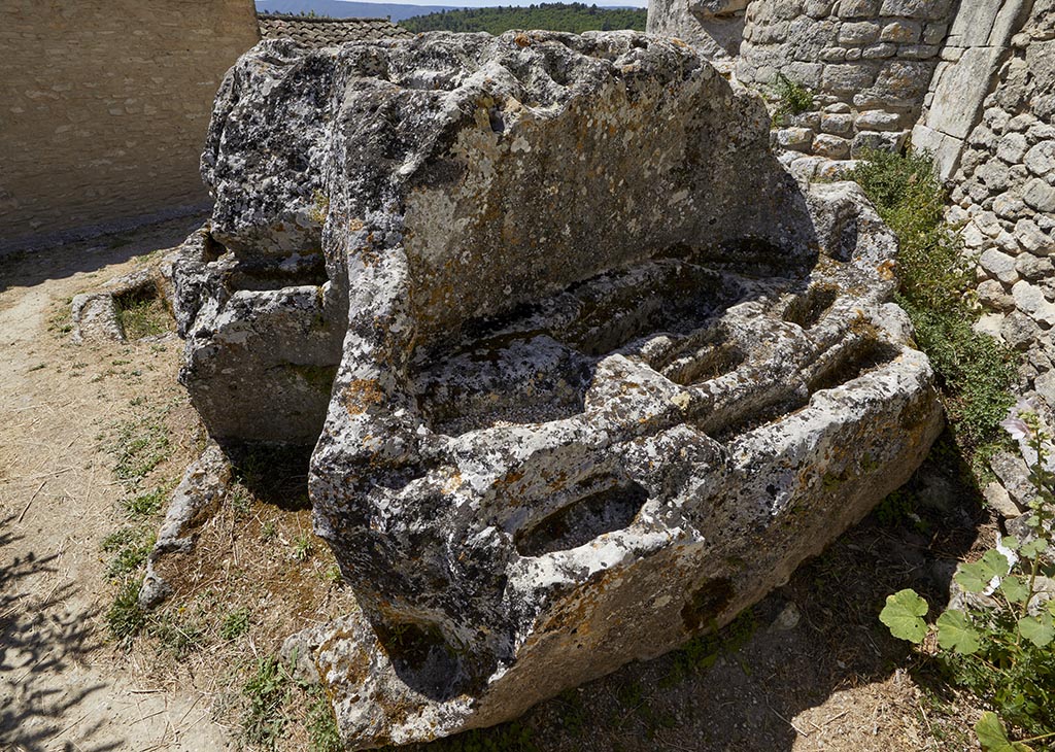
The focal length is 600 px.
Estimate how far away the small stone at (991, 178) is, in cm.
441.4
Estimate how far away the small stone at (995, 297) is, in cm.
419.1
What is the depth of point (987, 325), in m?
4.121
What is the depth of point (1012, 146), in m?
4.270
